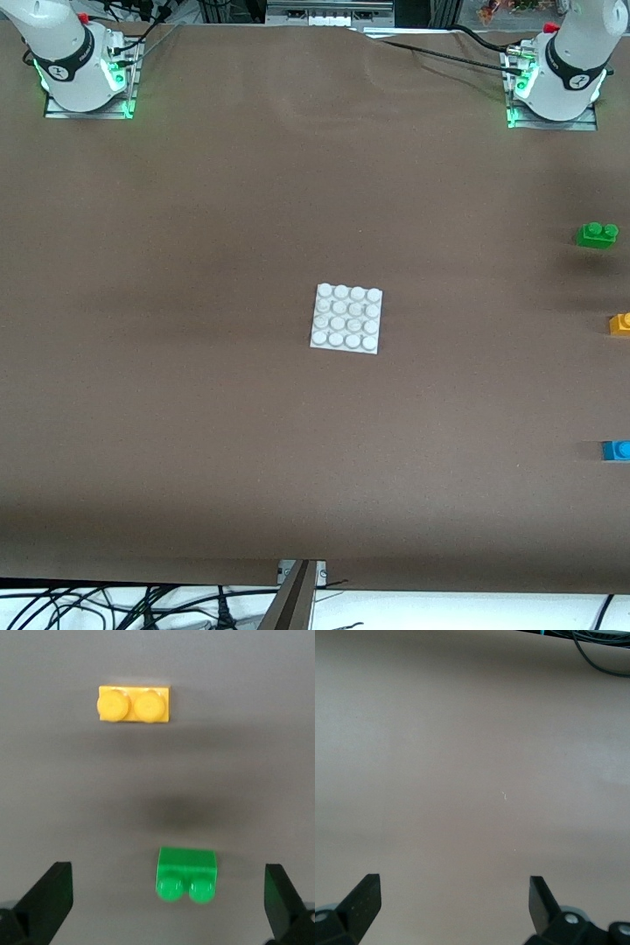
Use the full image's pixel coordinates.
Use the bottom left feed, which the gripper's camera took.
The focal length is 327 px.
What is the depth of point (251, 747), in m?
0.342
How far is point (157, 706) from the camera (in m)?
0.285
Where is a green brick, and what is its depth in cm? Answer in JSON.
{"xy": [185, 874], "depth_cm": 33.4}
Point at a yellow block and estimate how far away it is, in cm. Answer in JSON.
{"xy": [134, 704], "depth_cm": 28.9}
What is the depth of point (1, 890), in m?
0.379
